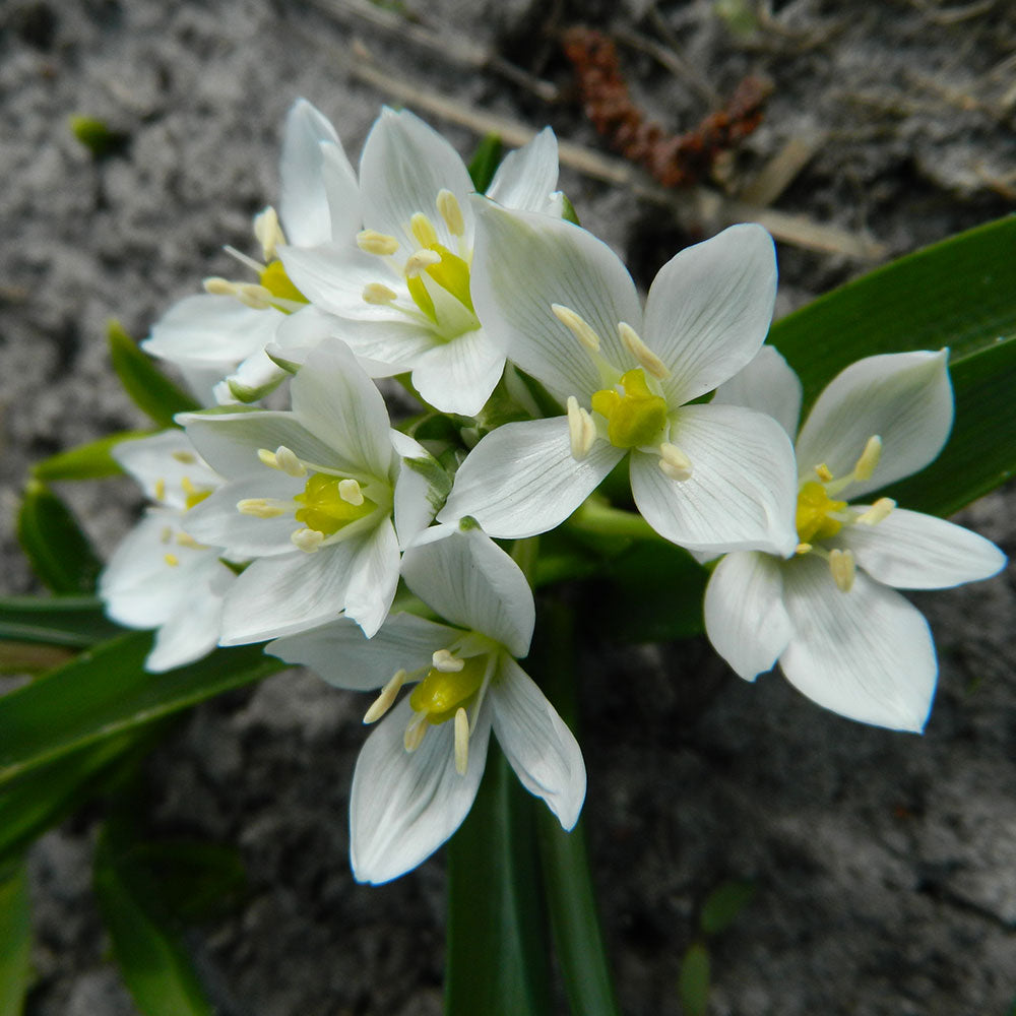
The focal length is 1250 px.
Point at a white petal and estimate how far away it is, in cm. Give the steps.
Position in the image: (545, 281)
Opposite edges: (482, 198), (601, 387)
Size in pixels = √((601 - 482)² + (387 - 198)²) = 223 px
Real size ≈ 1.8 cm
Depth = focal length · real size / size in pixels = 1250 · 1.8 / 223 = 10.1 cm
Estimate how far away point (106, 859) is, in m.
0.140
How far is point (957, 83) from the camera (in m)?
0.138
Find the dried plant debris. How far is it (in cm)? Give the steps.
Position in the image: (647, 133)
Opposite edges: (564, 50), (733, 147)
Size in pixels = √((733 - 564)² + (147 - 50)²) = 195 px
Real size ≈ 2.2 cm
Depth = focal length · real size / size in pixels = 1250 · 2.2 / 195 = 14.1 cm
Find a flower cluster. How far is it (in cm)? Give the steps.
Position in the image: (509, 466)
Opposite edges: (119, 448), (1003, 558)
Size in pixels = √((1003 - 119)² + (558 - 448)²) = 891 px
Real size ≈ 7.5 cm
Depth = focal length · real size / size in pixels = 1250 · 7.5 / 891 = 10.5 cm
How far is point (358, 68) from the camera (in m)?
0.158
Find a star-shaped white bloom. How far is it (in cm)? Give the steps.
Position in the image: (848, 545)
Opposite edges: (833, 709), (867, 359)
Size in pixels = √((867 - 833)² + (709 - 359)²) = 352 px
Real size ≈ 3.0 cm
Depth = focal length · real size / size in pixels = 1250 · 3.0 / 352 = 10.7 cm
